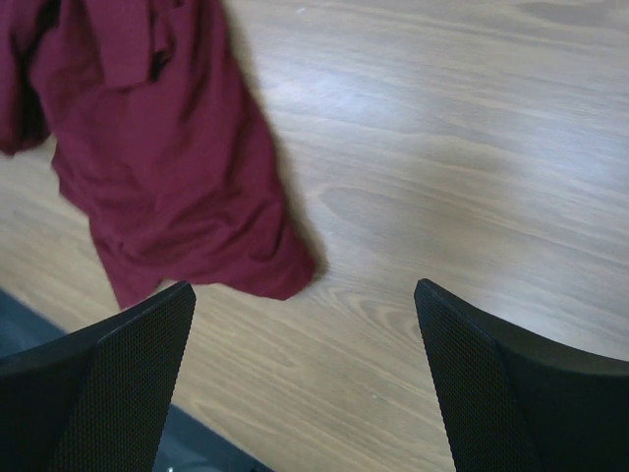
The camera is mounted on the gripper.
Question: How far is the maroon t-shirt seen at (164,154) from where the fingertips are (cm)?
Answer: approx. 22.2cm

